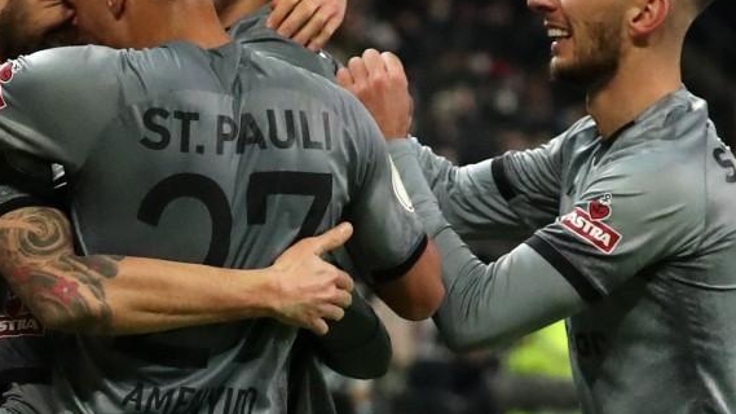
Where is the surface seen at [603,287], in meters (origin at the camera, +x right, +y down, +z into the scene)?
(0.52, 0.18, 4.63)

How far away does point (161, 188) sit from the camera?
3839mm

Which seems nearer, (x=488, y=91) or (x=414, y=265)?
(x=414, y=265)

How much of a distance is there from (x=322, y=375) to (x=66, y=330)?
852 mm

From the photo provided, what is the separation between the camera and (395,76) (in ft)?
15.0

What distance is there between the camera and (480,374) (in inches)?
626

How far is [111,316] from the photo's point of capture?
12.4ft

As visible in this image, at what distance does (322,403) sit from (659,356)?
80cm

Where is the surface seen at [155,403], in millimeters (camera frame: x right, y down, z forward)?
(-395, 365, 3858)

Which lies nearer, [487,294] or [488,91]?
[487,294]

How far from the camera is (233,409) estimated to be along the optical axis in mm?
3928

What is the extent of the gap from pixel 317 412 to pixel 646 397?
2.55ft

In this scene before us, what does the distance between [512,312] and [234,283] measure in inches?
36.9

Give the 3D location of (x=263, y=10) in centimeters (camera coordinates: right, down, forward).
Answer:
(-24, -44, 468)

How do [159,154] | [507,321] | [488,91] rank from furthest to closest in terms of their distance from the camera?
[488,91] > [507,321] > [159,154]

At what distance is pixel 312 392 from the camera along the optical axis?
4.43 m

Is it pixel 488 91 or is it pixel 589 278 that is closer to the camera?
pixel 589 278

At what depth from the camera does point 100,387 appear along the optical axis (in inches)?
153

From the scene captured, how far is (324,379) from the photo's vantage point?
4.46 m

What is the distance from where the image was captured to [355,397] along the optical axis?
15.6m

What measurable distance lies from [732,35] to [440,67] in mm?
8808

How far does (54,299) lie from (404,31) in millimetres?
20463

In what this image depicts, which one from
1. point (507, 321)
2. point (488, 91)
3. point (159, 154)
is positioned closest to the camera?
point (159, 154)
